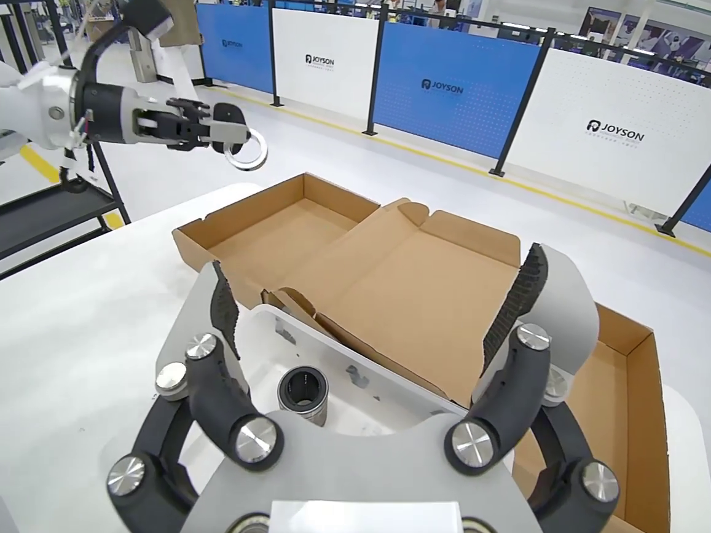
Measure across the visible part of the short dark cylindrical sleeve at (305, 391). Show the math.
True size ~ 5.4 cm
Endpoints: (281, 380), (327, 401)
Apparent size = sqrt((327 - 281)**2 + (401 - 380)**2) = 51 px
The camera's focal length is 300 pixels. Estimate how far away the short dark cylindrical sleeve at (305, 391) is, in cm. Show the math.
Distance from the camera = focal length * true size / apparent size = 300 * 5.4 / 51 = 31.8 cm
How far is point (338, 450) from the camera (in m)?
0.061
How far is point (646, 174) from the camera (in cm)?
228.2
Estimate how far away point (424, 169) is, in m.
2.656
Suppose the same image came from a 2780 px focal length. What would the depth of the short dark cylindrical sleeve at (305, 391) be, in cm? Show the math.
Distance from the camera = focal length * true size / apparent size = 2780 * 5.4 / 51 = 294.4 cm
